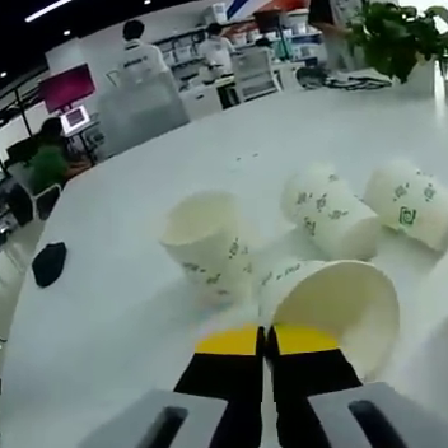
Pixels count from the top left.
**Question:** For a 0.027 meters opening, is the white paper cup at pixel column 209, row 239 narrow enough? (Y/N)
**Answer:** N

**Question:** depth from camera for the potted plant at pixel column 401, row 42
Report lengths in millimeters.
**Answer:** 576 millimeters

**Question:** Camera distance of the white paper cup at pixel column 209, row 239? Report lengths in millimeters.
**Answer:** 186 millimeters

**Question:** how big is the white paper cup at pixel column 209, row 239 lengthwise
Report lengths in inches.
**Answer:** 3.8 inches

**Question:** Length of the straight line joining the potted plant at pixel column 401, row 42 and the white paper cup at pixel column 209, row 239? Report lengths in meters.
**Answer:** 0.730 meters

